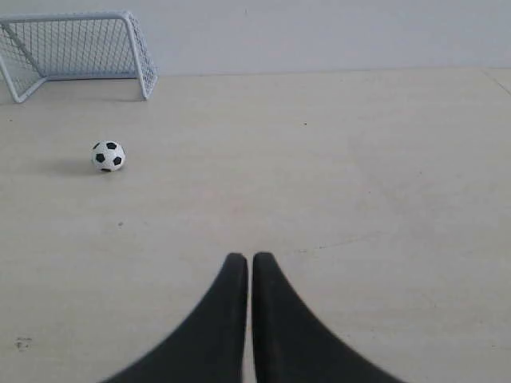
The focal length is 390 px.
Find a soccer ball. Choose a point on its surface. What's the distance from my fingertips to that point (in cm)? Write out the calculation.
Where the fingertips would meet: at (252, 279), depth ≈ 12.0 cm
Soccer ball: at (108, 157), depth ≈ 42.9 cm
Ahead = object depth - fingertip depth = 42.9 - 12.0 = 30.9 cm
Right of the fingertips ≈ -15.7 cm
Down from the fingertips ≈ -5.1 cm
Straight-line distance = √(ahead² + right² + down²) = √(30.9² + (-15.7)² + (-5.1)²) = 35.0 cm
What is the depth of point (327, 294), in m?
0.311
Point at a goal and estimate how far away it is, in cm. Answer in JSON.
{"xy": [45, 48], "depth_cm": 62.5}
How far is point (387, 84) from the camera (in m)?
0.613
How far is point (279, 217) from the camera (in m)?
0.382
